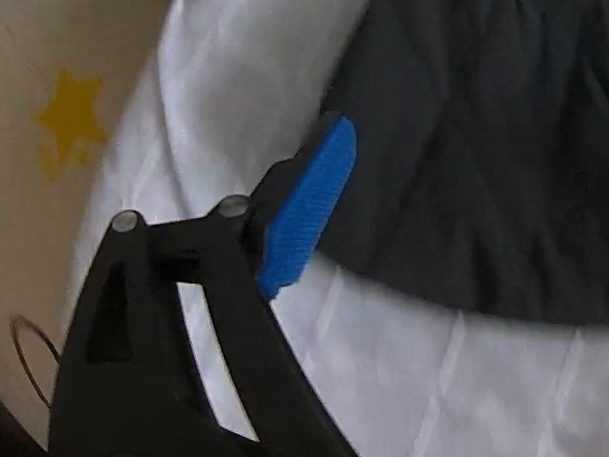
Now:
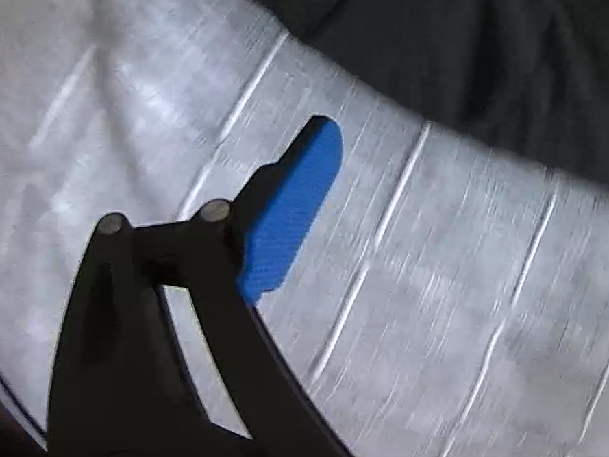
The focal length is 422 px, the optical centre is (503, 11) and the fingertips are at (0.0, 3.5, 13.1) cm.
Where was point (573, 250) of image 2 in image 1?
[605, 369]
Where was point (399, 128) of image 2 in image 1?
[443, 320]
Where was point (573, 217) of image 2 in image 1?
[602, 350]
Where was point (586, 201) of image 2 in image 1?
out of view
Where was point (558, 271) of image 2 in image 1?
[593, 385]
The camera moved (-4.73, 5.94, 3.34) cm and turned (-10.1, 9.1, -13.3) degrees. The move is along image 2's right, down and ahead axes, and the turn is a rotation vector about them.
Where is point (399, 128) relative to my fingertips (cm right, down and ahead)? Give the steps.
Same point in image 1: (443, 320)
Lens distortion: too large to triangulate
Estimated depth ≈ 14.0 cm
Right of the camera ≈ -3.6 cm
Down from the camera ≈ 4.1 cm
Offset = (right, down, depth) - fingertips = (-3.6, 4.1, 14.0) - (0.0, 3.5, 13.1) = (-3.6, 0.6, 0.9) cm
Would closing now pinch that exact spot? maybe
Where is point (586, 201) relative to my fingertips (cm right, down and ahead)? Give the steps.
Same point in image 1: out of view, so can't triangulate
Estimated depth ≈ 16.7 cm
Right of the camera ≈ 3.5 cm
Down from the camera ≈ 8.2 cm
Offset = (right, down, depth) - fingertips = (3.5, 8.2, 16.7) - (0.0, 3.5, 13.1) = (3.5, 4.7, 3.6) cm
Would closing now pinch that exact spot? no
